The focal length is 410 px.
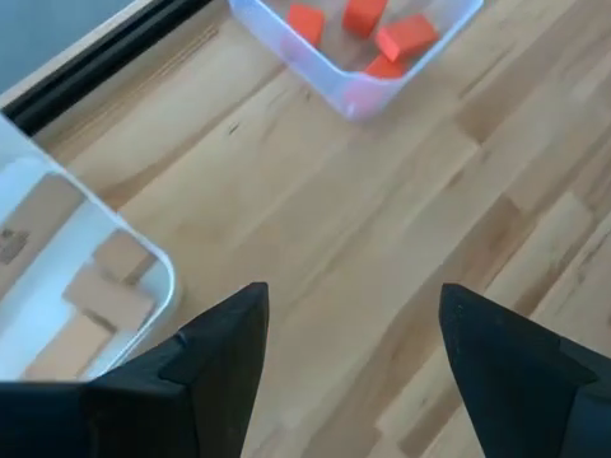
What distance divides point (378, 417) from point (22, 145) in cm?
34.7

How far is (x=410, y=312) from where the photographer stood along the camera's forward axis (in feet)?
1.117

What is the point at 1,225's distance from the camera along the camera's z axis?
314 millimetres

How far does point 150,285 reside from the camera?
32.4cm

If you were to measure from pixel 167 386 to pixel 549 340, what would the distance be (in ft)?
0.214

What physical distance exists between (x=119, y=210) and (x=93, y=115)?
87 millimetres

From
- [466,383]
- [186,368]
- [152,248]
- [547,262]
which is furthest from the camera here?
[547,262]

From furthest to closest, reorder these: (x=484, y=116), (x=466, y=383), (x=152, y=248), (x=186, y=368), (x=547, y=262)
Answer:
1. (x=484, y=116)
2. (x=547, y=262)
3. (x=152, y=248)
4. (x=466, y=383)
5. (x=186, y=368)

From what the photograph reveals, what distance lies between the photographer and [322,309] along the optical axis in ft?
1.100

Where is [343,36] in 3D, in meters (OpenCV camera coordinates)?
(0.036, -0.183, 0.390)

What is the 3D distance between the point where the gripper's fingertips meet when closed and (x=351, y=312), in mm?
234

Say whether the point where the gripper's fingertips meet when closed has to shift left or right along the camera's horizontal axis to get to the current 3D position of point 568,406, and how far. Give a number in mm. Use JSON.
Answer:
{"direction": "right", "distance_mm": 25}

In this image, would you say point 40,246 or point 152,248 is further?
point 40,246

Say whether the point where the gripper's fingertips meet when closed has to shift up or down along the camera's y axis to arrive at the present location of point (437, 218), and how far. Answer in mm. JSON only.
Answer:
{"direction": "up", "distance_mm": 30}

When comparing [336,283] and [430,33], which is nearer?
[336,283]

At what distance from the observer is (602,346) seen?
34.7 centimetres

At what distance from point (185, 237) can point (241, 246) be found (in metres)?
0.046

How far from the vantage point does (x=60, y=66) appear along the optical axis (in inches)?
13.60

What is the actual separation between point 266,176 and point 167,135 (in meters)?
0.091

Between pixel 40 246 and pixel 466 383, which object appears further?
pixel 40 246

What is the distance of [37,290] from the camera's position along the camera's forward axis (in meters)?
0.318

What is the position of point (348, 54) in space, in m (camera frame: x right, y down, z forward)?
(0.040, -0.164, 0.386)

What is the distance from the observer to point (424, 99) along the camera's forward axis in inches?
15.13

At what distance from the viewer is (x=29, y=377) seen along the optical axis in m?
0.294

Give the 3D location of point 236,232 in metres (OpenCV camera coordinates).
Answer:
(-0.057, 0.003, 0.343)

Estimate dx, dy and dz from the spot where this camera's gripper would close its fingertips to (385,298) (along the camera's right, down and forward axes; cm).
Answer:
(5.1, 3.8, 23.2)

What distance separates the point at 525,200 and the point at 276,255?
23.3 cm
